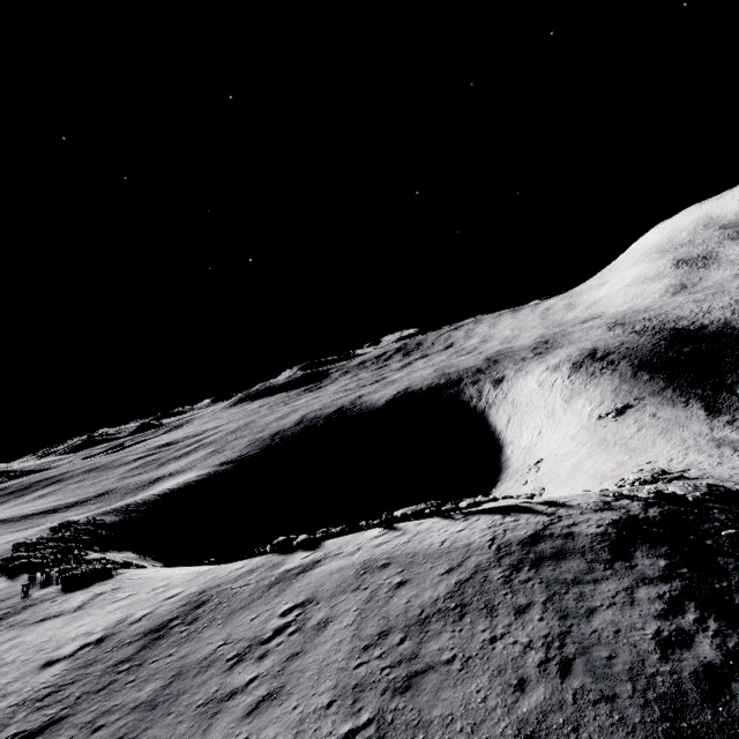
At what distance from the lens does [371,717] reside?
887cm

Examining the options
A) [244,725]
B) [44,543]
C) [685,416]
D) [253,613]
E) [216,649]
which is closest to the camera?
[244,725]

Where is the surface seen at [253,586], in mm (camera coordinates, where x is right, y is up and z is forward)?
(-5162, -9631, 16438)

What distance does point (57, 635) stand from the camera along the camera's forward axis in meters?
17.2

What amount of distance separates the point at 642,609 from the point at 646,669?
2200mm

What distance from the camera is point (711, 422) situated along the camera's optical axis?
44406 mm

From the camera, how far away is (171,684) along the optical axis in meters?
11.9

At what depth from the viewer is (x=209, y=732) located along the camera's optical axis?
968 centimetres

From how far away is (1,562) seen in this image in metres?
35.9

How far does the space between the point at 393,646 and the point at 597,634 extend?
5.55 metres

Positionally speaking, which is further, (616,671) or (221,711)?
(221,711)

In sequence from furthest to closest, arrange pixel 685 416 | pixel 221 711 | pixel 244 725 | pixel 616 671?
pixel 685 416
pixel 221 711
pixel 244 725
pixel 616 671

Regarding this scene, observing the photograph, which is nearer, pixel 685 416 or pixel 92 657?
pixel 92 657

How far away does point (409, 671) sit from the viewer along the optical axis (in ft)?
32.4

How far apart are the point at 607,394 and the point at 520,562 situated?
59.1 meters

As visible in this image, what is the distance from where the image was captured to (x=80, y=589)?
79.1ft

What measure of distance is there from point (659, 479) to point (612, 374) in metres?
42.2

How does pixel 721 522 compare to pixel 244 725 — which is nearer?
pixel 244 725

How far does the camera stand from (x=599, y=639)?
959 centimetres

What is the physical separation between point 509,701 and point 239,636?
938cm

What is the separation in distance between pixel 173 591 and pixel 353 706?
44.6 feet

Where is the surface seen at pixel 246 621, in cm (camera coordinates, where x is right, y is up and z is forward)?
(-465, -954, 1398)

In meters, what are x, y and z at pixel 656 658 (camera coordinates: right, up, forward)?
(6.83, -6.89, 8.80)
